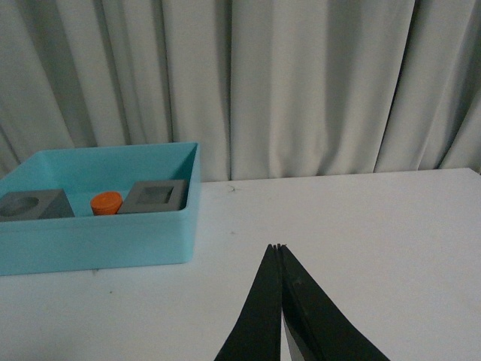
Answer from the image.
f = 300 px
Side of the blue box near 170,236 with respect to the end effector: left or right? Left.
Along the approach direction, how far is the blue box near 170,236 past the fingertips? ~24.8 cm.
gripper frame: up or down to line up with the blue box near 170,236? Down.
